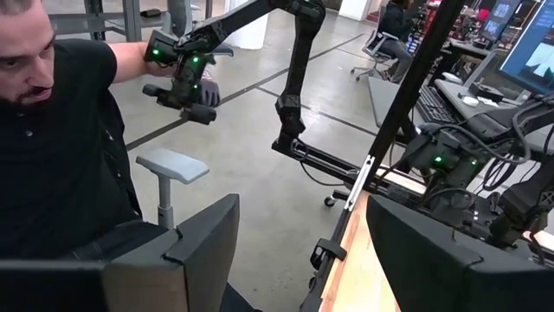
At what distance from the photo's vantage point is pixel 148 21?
3.201 m

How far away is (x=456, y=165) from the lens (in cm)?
51.5

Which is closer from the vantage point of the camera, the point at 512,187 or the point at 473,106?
the point at 512,187

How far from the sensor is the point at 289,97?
76.1cm

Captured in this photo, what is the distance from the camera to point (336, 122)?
3169 millimetres

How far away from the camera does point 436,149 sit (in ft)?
1.653

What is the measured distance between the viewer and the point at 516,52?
4.181 ft

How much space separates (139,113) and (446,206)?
263.9cm

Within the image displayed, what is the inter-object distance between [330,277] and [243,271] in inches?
41.97

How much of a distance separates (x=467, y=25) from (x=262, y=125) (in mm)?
2730

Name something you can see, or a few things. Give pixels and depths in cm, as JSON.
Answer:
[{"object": "black shirt", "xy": [60, 156], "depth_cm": 50.0}]

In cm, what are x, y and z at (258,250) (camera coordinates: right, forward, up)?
(-10.9, 163.0, -53.1)

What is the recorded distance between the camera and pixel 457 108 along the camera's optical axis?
3.849ft

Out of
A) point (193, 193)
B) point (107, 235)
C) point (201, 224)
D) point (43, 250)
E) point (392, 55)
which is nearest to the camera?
point (201, 224)

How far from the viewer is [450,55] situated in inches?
127.00

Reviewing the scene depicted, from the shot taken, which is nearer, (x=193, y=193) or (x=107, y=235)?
(x=107, y=235)

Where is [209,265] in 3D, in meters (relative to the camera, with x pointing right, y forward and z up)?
(-0.018, 0.075, -0.028)

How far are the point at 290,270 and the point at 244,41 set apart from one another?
13.825 ft
